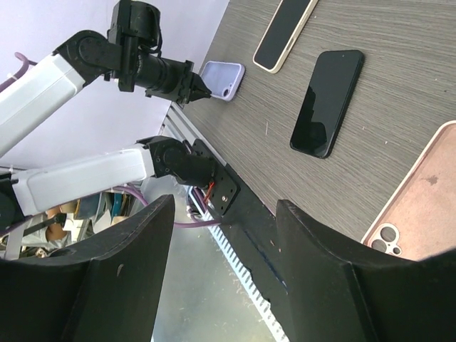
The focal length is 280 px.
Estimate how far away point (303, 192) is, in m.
0.397
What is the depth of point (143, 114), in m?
0.779
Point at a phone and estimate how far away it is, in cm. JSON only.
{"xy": [338, 68], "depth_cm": 37.4}
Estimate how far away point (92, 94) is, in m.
0.689
